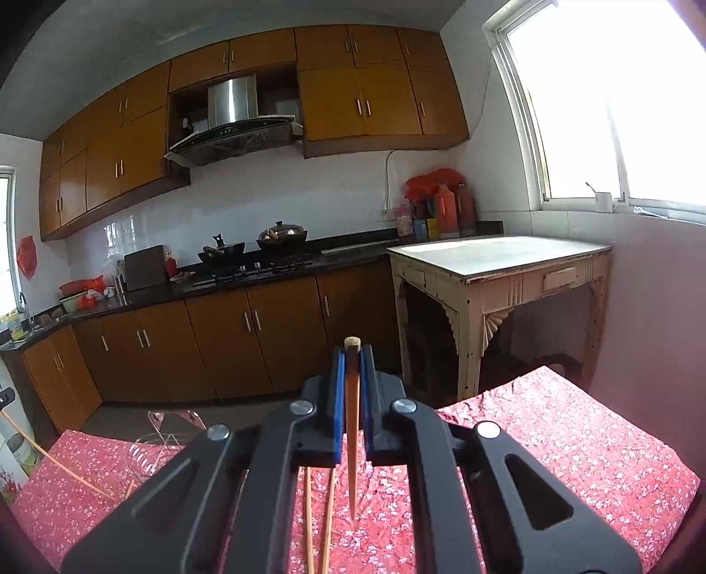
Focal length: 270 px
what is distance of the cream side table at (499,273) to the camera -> 643 millimetres
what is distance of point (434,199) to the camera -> 1722 millimetres
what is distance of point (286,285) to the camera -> 1379 millimetres
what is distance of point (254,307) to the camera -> 1374 millimetres
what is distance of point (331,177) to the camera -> 1837 millimetres
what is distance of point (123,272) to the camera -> 1639 millimetres
